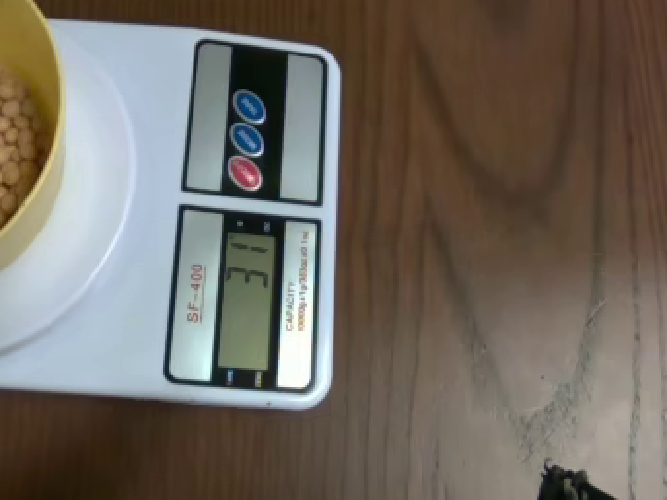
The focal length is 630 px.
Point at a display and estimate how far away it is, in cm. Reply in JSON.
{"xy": [247, 250], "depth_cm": 24.4}
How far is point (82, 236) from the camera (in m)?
0.225
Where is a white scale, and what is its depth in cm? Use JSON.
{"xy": [162, 300], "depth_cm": 23.6}
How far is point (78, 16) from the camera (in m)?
0.290
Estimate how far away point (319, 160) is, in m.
0.257
